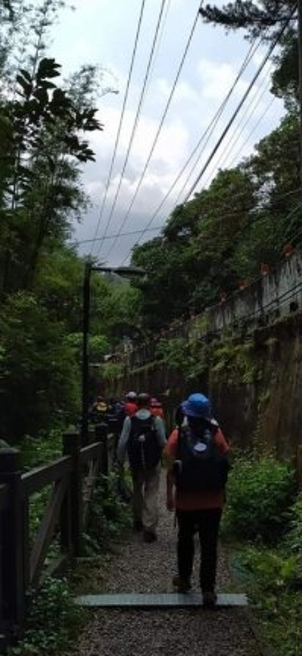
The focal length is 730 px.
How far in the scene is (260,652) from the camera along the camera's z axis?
4229 mm

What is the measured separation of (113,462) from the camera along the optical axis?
1114 cm

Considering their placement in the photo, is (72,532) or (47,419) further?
(47,419)

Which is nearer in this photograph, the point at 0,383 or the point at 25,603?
the point at 25,603

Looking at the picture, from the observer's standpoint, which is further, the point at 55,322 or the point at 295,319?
the point at 55,322

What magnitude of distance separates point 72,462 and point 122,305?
3687 centimetres

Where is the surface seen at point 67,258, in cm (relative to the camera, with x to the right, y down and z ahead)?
(-219, -181, 1928)

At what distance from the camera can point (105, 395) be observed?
44.8m

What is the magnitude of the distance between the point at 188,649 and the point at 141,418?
3812 millimetres

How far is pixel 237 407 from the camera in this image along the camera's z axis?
14.4 meters

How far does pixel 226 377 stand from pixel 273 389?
456cm

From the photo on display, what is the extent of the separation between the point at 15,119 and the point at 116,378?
123 ft

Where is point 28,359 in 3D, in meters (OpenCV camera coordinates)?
(-2.13, 0.54, 12.72)

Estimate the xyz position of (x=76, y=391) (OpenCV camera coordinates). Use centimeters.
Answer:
(-163, 138, 1609)

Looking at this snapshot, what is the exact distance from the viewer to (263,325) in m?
12.8

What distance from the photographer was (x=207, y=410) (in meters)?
5.38

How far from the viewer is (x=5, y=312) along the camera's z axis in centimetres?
1256

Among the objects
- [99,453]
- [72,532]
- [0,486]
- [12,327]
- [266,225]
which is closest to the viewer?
[0,486]

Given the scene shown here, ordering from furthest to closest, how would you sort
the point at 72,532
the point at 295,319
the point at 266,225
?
the point at 266,225
the point at 295,319
the point at 72,532

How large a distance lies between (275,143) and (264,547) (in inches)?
597

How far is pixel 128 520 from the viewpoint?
873 cm

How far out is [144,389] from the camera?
3021cm

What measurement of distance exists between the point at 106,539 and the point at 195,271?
81.1 feet
